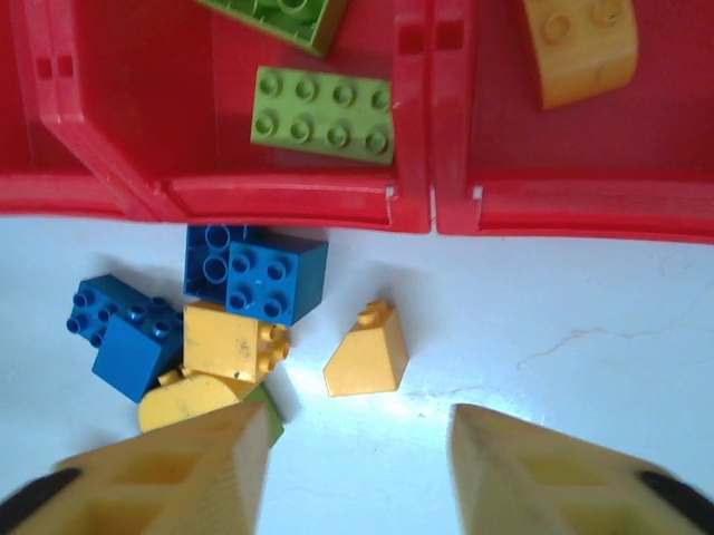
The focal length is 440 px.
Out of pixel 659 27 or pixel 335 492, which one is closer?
pixel 659 27

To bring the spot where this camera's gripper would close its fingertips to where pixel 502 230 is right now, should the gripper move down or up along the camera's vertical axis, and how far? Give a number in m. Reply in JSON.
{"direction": "up", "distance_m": 0.047}

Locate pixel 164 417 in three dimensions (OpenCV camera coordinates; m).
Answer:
(-0.096, 0.076, 0.220)

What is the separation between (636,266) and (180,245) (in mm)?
218

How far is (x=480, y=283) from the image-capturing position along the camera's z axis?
0.652ft

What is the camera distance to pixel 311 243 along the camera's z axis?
205 mm

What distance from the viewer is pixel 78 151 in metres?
0.15

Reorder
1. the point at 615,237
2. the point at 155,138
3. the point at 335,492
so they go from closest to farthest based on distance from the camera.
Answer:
the point at 615,237
the point at 155,138
the point at 335,492

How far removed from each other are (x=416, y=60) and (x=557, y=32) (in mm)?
72

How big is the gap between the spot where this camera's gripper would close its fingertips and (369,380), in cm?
9.5

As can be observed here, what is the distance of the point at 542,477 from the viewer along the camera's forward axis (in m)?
0.07

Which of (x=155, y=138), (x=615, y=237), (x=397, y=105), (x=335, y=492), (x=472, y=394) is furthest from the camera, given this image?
(x=335, y=492)

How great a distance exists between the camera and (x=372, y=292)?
21.3 cm

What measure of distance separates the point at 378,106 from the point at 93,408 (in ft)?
0.83

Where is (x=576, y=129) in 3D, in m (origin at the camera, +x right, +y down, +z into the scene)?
(0.089, -0.056, 0.176)

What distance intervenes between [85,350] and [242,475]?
24.1 centimetres

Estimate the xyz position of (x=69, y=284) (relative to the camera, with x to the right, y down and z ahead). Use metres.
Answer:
(-0.171, 0.010, 0.260)

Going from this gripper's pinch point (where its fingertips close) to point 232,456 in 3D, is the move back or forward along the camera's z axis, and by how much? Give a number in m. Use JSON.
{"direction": "back", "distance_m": 0.023}

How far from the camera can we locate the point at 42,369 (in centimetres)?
27.9

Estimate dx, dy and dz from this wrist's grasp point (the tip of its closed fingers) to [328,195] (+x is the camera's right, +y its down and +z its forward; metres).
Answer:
(-0.011, -0.060, 0.068)

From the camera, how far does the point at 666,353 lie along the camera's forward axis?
18.4 centimetres

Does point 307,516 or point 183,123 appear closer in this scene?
point 183,123

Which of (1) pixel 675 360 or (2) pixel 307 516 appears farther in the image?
(2) pixel 307 516

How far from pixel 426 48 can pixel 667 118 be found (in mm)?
115

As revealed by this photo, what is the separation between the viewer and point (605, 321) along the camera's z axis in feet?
0.62

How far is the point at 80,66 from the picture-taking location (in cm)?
14.1

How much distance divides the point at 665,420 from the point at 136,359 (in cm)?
24.7
